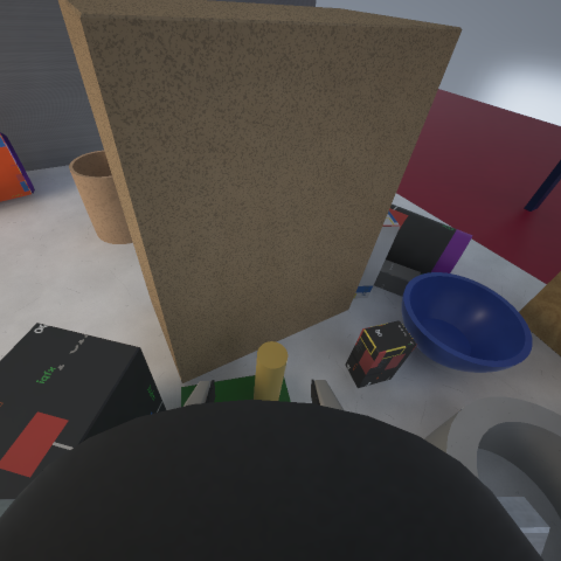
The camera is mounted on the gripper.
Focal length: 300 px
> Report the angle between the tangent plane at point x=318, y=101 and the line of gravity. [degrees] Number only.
0
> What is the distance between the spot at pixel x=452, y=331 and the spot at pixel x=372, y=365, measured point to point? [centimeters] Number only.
12.1
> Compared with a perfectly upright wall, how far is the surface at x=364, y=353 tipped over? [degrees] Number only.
0
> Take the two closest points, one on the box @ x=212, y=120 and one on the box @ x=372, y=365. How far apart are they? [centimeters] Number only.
4.5
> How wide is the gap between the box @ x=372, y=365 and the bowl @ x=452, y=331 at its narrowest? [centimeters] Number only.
1.9
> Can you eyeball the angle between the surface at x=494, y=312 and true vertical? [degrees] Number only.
20
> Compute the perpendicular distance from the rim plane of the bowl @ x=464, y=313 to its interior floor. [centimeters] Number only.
3.7
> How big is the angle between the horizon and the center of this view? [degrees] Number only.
44
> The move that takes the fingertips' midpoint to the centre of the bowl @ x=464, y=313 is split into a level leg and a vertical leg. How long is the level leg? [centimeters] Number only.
20.1
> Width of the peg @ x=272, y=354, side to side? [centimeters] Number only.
1.7
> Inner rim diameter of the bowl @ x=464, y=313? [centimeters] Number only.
8.7
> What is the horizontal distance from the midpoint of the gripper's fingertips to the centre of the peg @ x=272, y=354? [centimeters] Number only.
4.5
